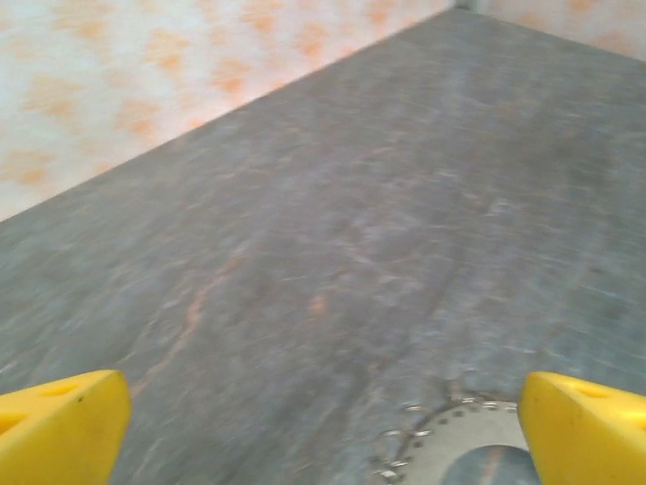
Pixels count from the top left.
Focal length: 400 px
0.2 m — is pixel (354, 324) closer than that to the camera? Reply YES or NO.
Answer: NO
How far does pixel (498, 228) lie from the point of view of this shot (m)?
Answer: 0.376 m
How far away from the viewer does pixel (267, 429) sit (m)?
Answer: 0.284 m
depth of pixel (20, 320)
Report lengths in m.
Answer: 0.374 m
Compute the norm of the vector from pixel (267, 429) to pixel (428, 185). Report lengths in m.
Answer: 0.286 m
